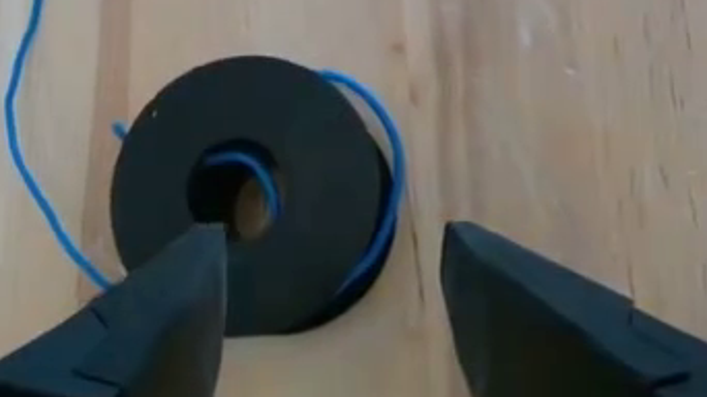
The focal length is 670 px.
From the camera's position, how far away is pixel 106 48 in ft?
0.699

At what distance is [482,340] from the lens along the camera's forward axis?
0.094 meters

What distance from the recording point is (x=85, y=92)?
0.693 feet

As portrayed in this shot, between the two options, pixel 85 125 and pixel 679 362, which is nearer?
pixel 679 362

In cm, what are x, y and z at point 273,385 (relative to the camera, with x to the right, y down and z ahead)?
(-2.2, 5.0, 18.2)

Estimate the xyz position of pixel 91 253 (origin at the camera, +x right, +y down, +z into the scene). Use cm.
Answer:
(-8.1, 1.7, 19.9)

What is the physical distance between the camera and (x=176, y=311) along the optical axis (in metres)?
0.073

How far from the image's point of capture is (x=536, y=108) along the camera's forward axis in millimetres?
185

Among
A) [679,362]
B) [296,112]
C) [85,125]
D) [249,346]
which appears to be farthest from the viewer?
[85,125]

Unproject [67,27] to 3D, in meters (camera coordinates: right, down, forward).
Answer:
(-0.099, -0.059, 0.218)

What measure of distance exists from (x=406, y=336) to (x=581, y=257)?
48mm

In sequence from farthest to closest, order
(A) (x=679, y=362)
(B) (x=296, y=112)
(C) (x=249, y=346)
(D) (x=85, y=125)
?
(D) (x=85, y=125) → (C) (x=249, y=346) → (B) (x=296, y=112) → (A) (x=679, y=362)

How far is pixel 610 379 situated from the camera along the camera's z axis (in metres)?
0.068

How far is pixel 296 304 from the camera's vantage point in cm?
15.3

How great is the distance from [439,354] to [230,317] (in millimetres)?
55

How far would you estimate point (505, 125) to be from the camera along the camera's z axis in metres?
0.185

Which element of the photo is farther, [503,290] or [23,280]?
[23,280]

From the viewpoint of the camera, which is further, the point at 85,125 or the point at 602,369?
the point at 85,125

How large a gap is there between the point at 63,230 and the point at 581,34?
0.534ft

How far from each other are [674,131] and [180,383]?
146mm

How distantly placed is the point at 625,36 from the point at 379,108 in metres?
0.067

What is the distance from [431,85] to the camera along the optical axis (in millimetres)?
191
